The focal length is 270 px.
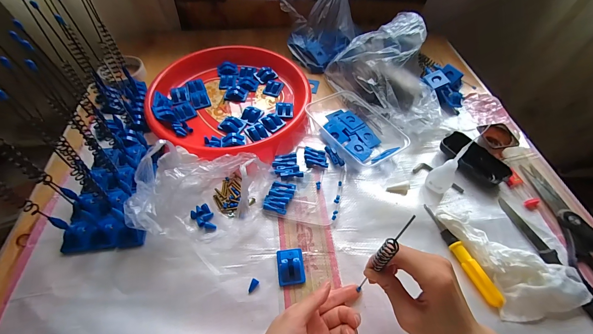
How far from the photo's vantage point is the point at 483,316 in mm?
326

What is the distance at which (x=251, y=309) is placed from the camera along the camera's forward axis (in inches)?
12.73

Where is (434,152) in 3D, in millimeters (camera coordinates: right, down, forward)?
(245, -25, 476)

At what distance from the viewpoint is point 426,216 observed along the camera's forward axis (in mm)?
399

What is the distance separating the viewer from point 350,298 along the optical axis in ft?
1.068

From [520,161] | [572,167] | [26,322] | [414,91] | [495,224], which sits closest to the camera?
[26,322]

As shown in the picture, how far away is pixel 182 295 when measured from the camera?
0.331m

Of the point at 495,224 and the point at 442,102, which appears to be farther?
the point at 442,102

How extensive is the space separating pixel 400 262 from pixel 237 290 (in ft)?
0.662

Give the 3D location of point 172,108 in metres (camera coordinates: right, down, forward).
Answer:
(-0.233, -0.111, 0.504)

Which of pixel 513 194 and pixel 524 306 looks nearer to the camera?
pixel 524 306

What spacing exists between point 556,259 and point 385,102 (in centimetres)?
33.2

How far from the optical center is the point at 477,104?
553 mm

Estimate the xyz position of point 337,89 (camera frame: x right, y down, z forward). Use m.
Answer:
(0.088, -0.166, 0.570)

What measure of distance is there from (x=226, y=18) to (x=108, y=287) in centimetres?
66.7

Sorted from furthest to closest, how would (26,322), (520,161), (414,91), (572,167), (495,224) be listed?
1. (572,167)
2. (414,91)
3. (520,161)
4. (495,224)
5. (26,322)

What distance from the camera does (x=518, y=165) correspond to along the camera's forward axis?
46.2cm

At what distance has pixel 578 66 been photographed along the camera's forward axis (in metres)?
0.897

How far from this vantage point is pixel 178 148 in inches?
16.14

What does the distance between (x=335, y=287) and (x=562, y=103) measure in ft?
4.017

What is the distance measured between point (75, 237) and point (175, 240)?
12.9cm

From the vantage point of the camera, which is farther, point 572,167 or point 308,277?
point 572,167

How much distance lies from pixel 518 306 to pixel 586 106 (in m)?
1.083
